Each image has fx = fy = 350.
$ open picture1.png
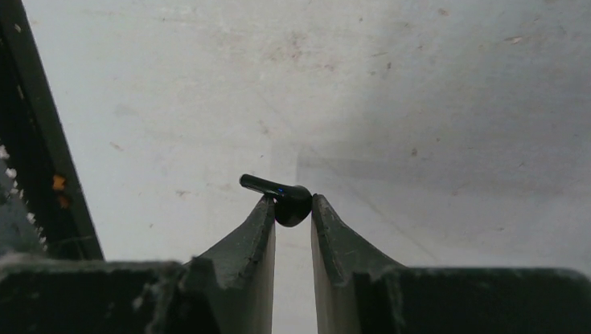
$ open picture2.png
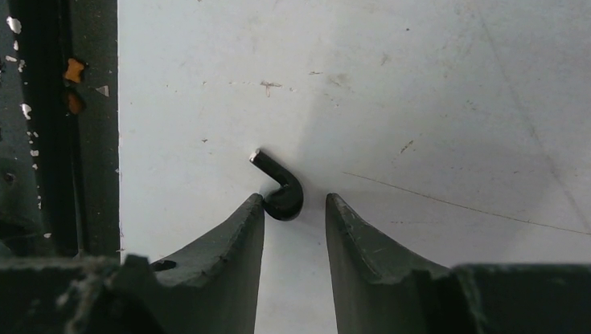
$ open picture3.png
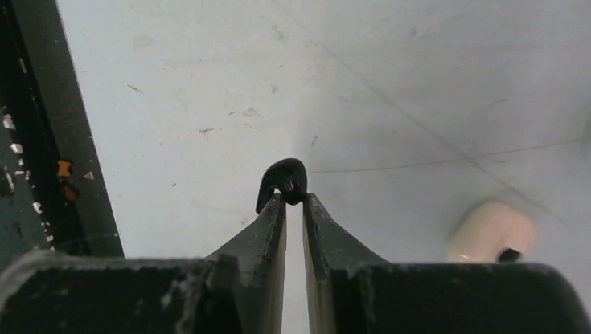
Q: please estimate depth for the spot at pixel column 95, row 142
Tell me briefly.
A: Roughly 6.9 in from the viewpoint.
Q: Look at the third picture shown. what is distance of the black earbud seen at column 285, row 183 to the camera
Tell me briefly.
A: The camera is 5.6 in from the black earbud seen at column 285, row 183.
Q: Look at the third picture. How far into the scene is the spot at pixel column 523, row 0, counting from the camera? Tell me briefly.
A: Close to 6.9 in.
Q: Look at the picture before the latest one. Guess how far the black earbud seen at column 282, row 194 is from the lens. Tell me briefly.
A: Around 5.8 in.
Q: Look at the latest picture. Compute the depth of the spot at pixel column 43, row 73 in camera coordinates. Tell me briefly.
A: The camera is 6.8 in from the spot at pixel column 43, row 73.
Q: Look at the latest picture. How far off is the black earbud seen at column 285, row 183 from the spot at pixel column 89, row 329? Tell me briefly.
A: I get 4.4 in.
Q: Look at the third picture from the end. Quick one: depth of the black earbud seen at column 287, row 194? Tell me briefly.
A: It's roughly 5.5 in from the lens.
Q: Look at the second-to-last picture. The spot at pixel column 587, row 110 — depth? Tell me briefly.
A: 4.9 in.
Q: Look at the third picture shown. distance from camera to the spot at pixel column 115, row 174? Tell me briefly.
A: Maybe 7.2 in.
